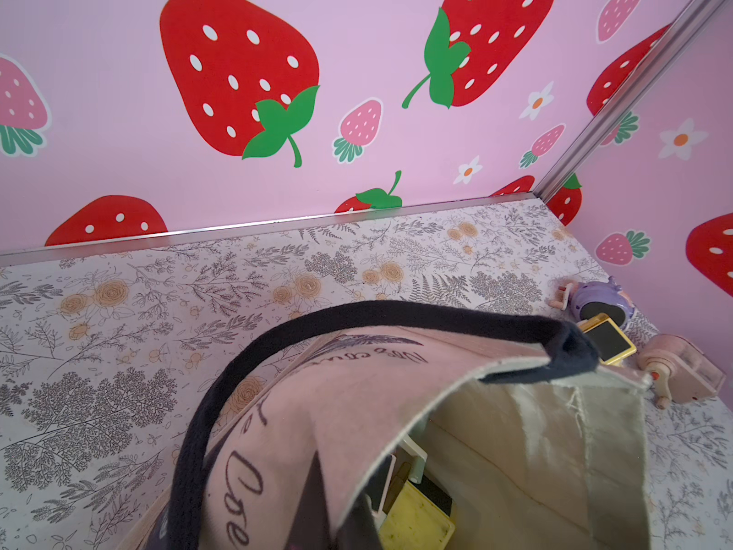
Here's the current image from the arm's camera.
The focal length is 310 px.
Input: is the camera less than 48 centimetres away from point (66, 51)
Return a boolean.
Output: True
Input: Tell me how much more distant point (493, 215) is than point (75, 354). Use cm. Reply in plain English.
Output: Depth-wise, point (493, 215) exceeds point (75, 354) by 35.1 centimetres.
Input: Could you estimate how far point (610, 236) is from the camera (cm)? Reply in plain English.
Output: Seen from the camera, point (610, 236) lies at a depth of 72.2 centimetres.
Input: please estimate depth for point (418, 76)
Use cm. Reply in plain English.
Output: The distance from the camera to point (418, 76) is 43.2 centimetres.
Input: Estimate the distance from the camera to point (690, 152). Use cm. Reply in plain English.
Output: The scene depth at point (690, 152) is 59.8 centimetres.
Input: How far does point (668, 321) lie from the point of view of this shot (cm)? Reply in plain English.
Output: Along the camera's viewing axis, point (668, 321) is 66.3 centimetres out.
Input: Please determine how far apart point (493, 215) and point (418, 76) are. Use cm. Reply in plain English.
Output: Point (418, 76) lies at a distance from point (493, 215) of about 33.1 centimetres.
